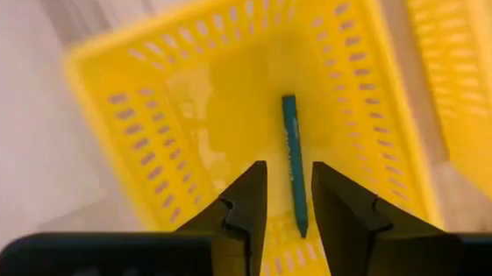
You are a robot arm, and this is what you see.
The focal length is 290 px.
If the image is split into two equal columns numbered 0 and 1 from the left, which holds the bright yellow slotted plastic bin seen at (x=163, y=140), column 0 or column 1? column 0
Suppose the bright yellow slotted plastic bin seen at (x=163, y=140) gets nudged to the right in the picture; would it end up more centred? yes
